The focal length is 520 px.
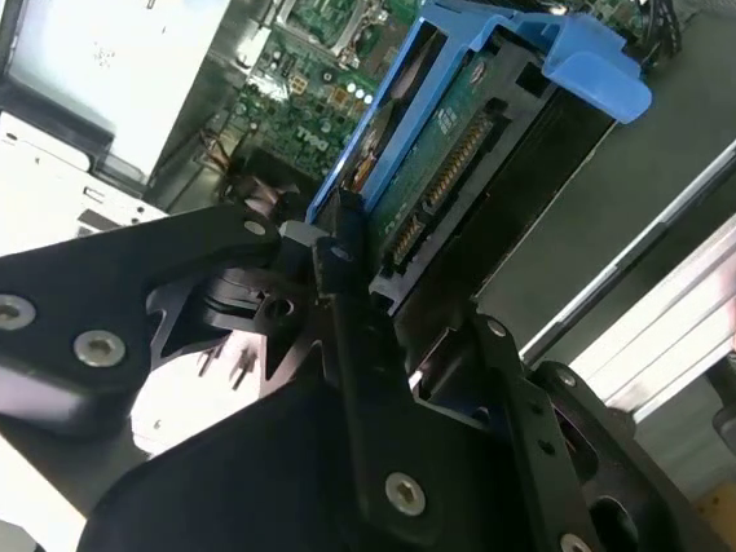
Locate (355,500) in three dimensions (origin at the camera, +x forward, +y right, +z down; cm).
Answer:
(6.1, -0.2, 2.7)

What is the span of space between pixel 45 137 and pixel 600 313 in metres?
0.302

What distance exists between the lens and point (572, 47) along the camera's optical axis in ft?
0.324

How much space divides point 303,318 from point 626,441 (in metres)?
0.070

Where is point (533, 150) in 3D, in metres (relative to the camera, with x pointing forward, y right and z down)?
(0.114, 0.037, -0.028)

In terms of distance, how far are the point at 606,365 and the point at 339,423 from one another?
0.537m

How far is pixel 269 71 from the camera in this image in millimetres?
368

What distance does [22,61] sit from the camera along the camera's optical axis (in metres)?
0.232

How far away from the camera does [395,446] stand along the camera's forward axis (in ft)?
0.228

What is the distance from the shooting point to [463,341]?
0.124 metres

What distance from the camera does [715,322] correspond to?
51.2cm

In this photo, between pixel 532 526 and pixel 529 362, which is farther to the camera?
pixel 529 362

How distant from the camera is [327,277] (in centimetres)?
10.9

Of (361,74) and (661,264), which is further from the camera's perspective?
(361,74)

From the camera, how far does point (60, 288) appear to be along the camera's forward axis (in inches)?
2.83

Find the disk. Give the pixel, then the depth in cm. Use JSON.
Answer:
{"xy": [462, 133], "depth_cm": 11.7}

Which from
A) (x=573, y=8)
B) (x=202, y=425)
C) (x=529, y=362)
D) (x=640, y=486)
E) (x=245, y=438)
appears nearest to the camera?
(x=245, y=438)
